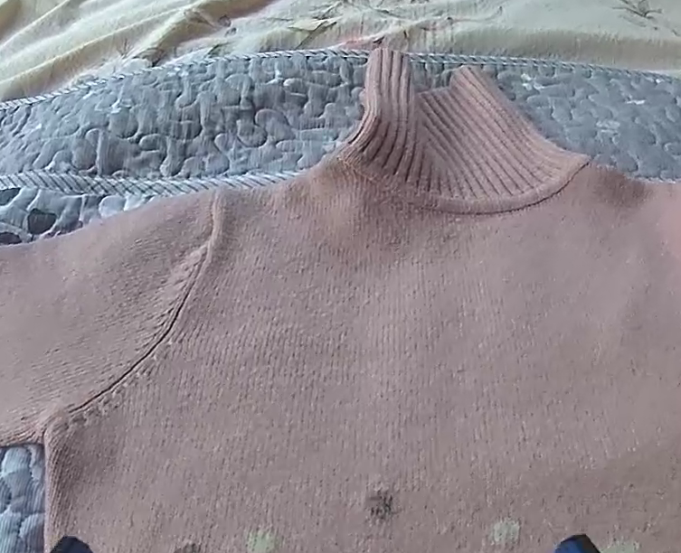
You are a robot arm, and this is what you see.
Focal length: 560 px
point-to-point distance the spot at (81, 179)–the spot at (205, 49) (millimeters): 187
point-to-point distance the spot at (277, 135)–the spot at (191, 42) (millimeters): 181
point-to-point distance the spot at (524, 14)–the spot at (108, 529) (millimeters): 600
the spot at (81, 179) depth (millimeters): 376
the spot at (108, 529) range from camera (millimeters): 213
